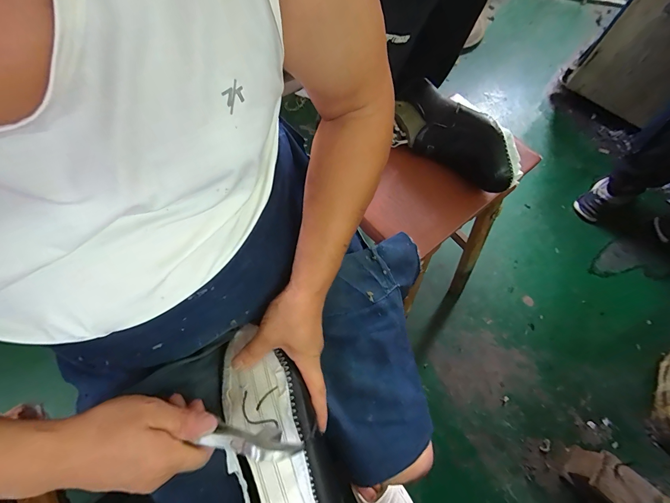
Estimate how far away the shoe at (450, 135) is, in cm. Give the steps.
Opposite edges: (396, 101), (522, 173)
True size across the line of sight: about 25.5 cm
Size in the image = sqrt((522 - 396)^2 + (173 - 101)^2) = 145 px
Focal length: about 320 px
Distance from the camera = focal length * true size / size in the image = 320 * 25.5 / 145 = 56.3 cm
